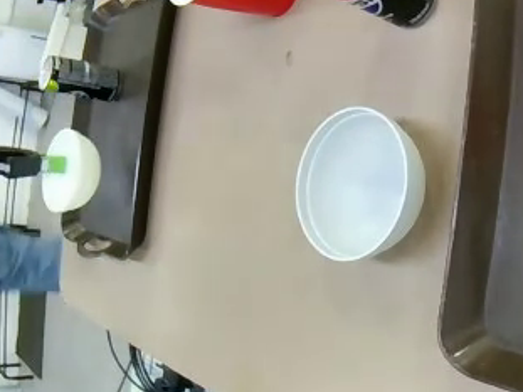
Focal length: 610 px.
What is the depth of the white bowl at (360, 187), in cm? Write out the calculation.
True size: about 11.2 cm
Edges: (360, 108), (360, 258)
Apparent size = 258 - 108 = 150 px
Distance from the camera = focal length * true size / apparent size = 610 * 11.2 / 150 = 45.5 cm
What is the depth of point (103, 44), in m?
0.883
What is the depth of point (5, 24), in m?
3.690
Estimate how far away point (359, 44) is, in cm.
50.0
